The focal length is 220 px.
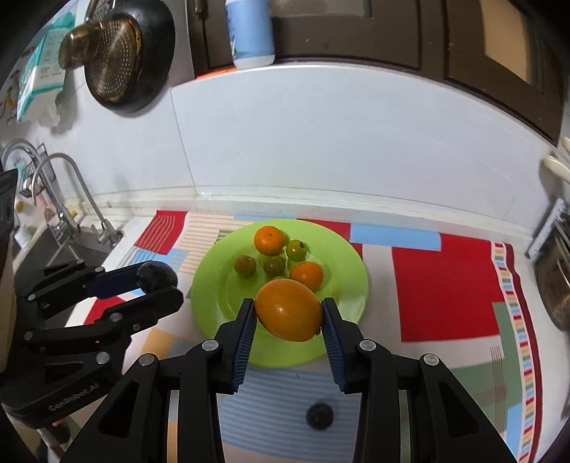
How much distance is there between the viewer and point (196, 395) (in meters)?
0.048

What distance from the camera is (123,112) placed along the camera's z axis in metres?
0.246

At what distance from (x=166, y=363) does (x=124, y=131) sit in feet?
1.417

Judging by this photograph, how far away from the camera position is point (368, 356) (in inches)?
2.63

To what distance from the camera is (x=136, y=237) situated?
0.368 meters

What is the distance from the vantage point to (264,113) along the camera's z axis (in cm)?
25.2

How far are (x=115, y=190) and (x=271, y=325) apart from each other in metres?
0.543

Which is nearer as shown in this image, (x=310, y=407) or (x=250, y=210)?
(x=310, y=407)

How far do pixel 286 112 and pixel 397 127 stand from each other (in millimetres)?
145

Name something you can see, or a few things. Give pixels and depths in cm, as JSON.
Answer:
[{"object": "large orange", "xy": [289, 309], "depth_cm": 9.9}, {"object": "lime green plate", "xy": [342, 249], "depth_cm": 28.8}, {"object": "small dark fruit", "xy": [320, 415], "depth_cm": 14.6}]

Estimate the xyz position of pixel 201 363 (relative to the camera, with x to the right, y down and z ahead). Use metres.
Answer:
(-0.029, 0.040, 0.062)

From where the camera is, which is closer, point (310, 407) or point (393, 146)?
point (310, 407)

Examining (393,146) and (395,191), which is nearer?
(393,146)

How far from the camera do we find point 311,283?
0.783ft

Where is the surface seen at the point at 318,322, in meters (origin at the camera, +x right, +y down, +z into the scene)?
(0.014, 0.037, 0.101)

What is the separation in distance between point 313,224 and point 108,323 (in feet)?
0.933

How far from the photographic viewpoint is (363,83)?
0.648ft

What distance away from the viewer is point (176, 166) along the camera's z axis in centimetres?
33.4
